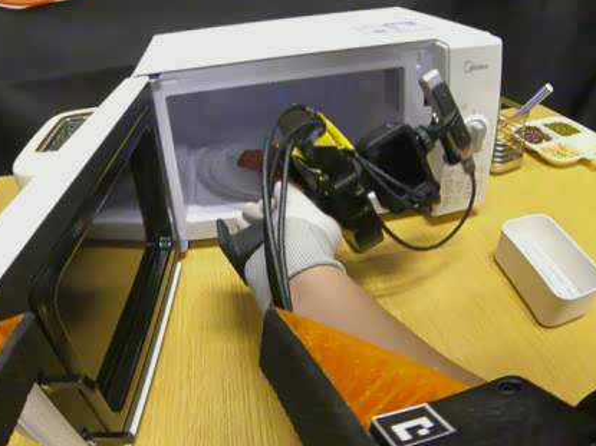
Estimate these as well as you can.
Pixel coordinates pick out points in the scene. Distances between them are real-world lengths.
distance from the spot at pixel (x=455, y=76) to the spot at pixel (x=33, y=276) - 430 millimetres.
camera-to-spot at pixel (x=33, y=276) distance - 175 millimetres.
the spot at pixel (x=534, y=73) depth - 934 millimetres.
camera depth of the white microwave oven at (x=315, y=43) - 450 millimetres.
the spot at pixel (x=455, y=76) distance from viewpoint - 438 millimetres.
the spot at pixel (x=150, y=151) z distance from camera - 422 millimetres.
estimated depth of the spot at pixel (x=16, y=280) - 159 millimetres.
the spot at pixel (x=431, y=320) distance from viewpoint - 426 millimetres.
